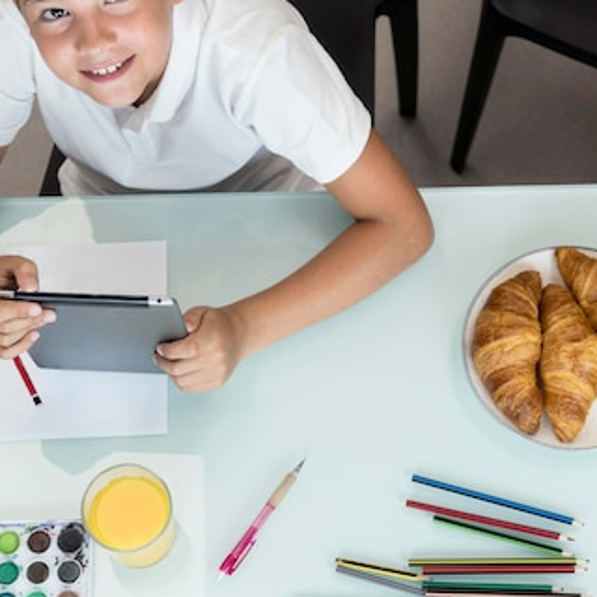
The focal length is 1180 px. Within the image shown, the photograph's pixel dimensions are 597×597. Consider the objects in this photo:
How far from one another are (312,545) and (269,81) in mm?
451

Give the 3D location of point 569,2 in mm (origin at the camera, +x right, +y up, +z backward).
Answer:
(369, 402, -1644)

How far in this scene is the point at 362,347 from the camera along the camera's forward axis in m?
1.18

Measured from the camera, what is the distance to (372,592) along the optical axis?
1089 mm

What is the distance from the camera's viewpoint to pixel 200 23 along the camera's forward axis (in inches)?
46.0

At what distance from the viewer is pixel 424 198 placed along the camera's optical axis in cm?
123

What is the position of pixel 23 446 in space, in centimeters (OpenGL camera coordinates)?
(-27, -14, -114)

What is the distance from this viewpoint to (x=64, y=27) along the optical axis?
110 centimetres

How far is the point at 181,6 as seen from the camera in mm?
1167

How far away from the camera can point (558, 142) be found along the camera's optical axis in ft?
7.00

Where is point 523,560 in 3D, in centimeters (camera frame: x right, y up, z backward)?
(21, -24, -109)

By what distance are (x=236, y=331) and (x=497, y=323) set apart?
0.81 feet

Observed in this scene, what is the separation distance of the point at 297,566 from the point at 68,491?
231 millimetres

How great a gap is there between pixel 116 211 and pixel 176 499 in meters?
0.31

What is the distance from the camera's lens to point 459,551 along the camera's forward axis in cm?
110

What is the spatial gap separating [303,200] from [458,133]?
83 centimetres

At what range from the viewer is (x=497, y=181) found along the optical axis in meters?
2.11

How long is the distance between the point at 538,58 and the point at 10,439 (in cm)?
139
